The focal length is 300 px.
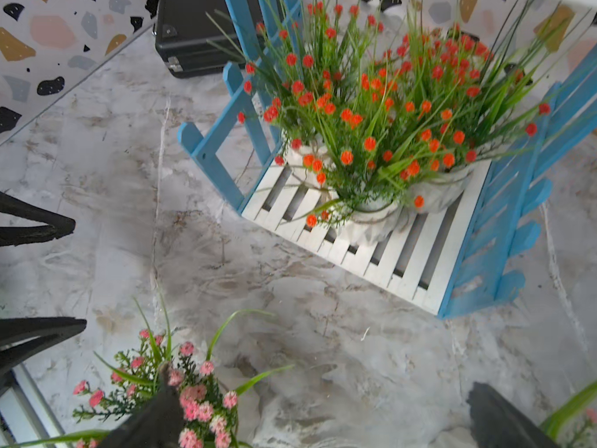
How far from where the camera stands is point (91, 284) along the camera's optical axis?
0.428 m

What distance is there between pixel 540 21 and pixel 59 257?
0.728m

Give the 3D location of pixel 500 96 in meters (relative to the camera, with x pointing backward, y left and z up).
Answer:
(-0.233, -0.169, 0.099)

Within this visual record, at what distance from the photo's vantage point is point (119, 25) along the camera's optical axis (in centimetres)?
63.2

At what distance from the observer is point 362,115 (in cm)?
24.8

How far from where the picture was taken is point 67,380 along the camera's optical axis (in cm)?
38.6

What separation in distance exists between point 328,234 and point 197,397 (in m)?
0.226

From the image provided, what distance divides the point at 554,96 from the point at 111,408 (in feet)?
1.387

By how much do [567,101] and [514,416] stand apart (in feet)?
0.818

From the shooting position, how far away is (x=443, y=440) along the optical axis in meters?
0.283

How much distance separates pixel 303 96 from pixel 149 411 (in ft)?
0.761

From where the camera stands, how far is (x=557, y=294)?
1.067ft

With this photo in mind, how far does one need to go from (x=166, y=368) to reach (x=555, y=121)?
358 millimetres

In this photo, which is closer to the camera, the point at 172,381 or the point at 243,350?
the point at 172,381

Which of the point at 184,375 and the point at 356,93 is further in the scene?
the point at 356,93

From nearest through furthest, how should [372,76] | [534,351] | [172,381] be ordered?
[172,381]
[372,76]
[534,351]

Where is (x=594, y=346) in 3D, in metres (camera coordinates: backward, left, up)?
(-0.301, -0.337, -0.130)

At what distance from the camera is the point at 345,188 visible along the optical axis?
27.6 centimetres

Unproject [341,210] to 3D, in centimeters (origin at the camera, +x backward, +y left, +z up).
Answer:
(-29.2, -4.4, 1.2)

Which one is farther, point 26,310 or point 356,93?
point 26,310

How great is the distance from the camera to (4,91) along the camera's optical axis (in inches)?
22.72

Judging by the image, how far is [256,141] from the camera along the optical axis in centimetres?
37.6

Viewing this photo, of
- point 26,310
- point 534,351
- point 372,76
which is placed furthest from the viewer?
point 26,310
